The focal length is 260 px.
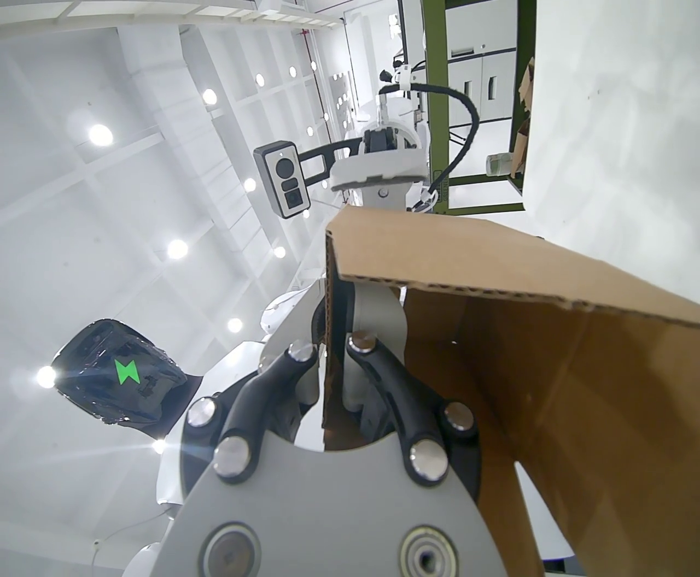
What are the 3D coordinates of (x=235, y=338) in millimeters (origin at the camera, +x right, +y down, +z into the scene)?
(-1739, 1033, 4100)

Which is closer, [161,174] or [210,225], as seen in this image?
[161,174]

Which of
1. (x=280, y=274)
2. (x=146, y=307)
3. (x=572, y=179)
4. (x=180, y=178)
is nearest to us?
(x=572, y=179)

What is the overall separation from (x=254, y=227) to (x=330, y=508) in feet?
15.60

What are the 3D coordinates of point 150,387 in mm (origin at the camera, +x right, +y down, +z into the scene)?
(-363, 212, 463)

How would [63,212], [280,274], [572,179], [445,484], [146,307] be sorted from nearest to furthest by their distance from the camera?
[445,484]
[572,179]
[63,212]
[146,307]
[280,274]

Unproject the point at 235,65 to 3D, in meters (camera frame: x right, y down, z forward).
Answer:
(-1.754, -3.305, 3.995)

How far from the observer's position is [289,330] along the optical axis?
0.11 meters

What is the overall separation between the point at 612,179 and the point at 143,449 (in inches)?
170.43

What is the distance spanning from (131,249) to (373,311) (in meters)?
3.92

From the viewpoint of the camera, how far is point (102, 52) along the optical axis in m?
2.76

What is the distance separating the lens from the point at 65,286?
2465 millimetres

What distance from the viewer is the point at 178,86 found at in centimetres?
340.7

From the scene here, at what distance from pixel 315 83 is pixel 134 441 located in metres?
7.12

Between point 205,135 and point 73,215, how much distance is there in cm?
203.8

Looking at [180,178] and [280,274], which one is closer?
[180,178]

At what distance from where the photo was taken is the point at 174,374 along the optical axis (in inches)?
19.99

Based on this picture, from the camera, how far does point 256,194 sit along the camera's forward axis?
175.22 inches

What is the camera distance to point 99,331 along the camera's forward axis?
1.482 ft

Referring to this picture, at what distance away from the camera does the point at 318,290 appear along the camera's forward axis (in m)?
0.13

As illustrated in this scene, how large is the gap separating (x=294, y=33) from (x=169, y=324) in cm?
601.7

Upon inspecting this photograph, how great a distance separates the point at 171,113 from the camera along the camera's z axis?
10.849 ft

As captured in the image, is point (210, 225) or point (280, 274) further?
point (280, 274)
